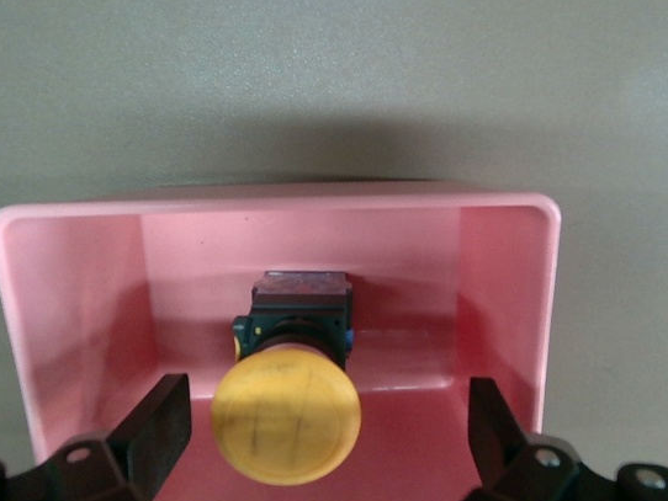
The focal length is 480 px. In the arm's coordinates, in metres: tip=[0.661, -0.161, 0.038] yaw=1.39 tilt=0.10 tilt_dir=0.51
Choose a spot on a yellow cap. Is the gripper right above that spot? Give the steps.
Yellow cap: pixel (286, 417)
Where the gripper would land: (334, 389)
Gap right in the image ≈ -0.011 m
Gap up in the image ≈ 0.018 m (as if seen from straight overhead; perspective puts the point's pixel below the landing spot)
Image right, in the arm's axes = (cos(yaw), sin(yaw)) = (cos(1.39), sin(1.39)) = (0.180, 0.984)
Image up, in the arm's axes = (-sin(yaw), cos(yaw)) = (-0.984, 0.180)
Move = gap right × image right + gap up × image up = -0.011 × (0.180, 0.984) + 0.018 × (-0.984, 0.180) = (-0.020, -0.008) m
Goal = tip + move = (0.661, -0.161) + (-0.020, -0.008) = (0.641, -0.169) m
Length of the move = √((-0.020)² + (-0.008)²) = 0.022 m
Lined up (within 0.02 m)? 0.022 ≥ 0.02, so no
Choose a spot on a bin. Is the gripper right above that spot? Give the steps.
Bin: pixel (277, 200)
Where the gripper would land: (334, 389)
Gap right in the image ≈ -0.013 m
Gap up in the image ≈ 0.070 m
Image right, in the arm's axes = (cos(yaw), sin(yaw)) = (cos(1.39), sin(1.39)) = (0.180, 0.984)
Image up, in the arm's axes = (-sin(yaw), cos(yaw)) = (-0.984, 0.180)
Move = gap right × image right + gap up × image up = -0.013 × (0.180, 0.984) + 0.070 × (-0.984, 0.180) = (-0.071, 0.000) m
Goal = tip + move = (0.661, -0.161) + (-0.071, 0.000) = (0.590, -0.161) m
Length of the move = √((-0.071)² + 0.000²) = 0.071 m
Lined up (within 0.02 m)? 0.071 ≥ 0.02, so no
